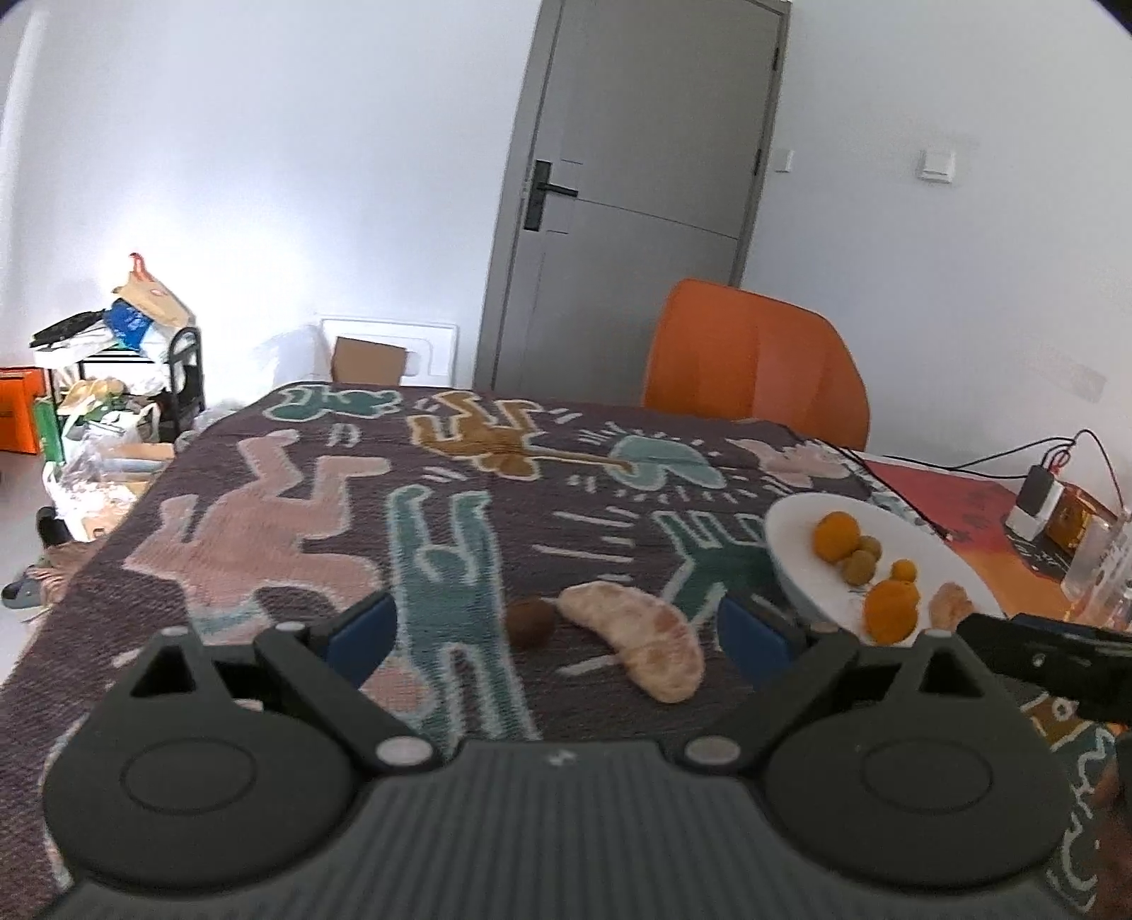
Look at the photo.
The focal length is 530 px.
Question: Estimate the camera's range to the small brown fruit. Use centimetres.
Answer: 25.3 cm

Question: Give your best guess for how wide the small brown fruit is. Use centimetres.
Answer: 2.6 cm

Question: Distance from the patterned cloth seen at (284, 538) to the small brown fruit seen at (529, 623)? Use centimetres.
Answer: 15.7 cm

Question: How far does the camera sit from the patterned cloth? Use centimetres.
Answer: 28.3 cm

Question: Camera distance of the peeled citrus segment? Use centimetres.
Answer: 25.4 cm

